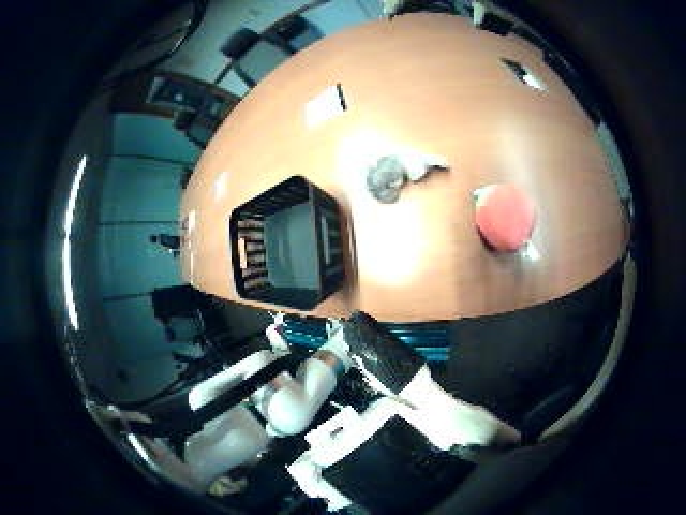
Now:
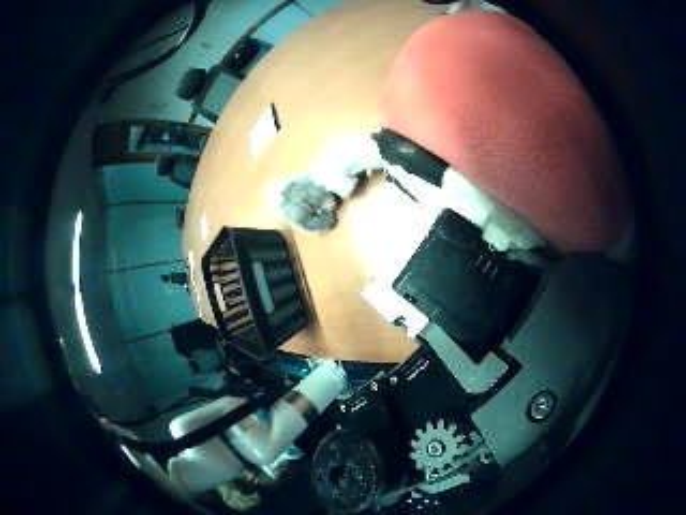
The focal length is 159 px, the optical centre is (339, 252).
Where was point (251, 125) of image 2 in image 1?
[312, 98]
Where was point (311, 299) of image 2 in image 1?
[356, 262]
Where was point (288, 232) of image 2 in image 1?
[340, 198]
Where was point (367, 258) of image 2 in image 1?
[419, 230]
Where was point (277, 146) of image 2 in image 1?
[339, 124]
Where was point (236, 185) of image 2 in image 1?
[281, 149]
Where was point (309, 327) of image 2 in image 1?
[345, 290]
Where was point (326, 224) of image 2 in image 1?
[391, 197]
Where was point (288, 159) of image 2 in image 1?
[354, 138]
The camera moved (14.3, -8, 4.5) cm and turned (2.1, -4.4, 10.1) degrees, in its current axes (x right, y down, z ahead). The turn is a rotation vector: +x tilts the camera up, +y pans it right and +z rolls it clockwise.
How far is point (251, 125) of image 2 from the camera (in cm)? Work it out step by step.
Same point in image 1: (312, 98)
Lens distortion: too large to triangulate
Depth by eye ~ 44.5 cm
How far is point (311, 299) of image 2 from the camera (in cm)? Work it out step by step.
Same point in image 1: (356, 262)
Lens distortion: small
Without the rotation = (356, 262) rotated by (-2.1, 4.4, -10.1) degrees = (371, 264)
Disparity in x = 371 - 311 = 60 px
Pixels from centre = 371 - 339 = 32 px
Depth = (focal length * move right - pixels from centre * move ahead) / disparity = (159 * 14.3 - 32 * 4.5) / 60 = (2273.7 - 144) / 60 = 2129.7 / 60 = 35.5 cm
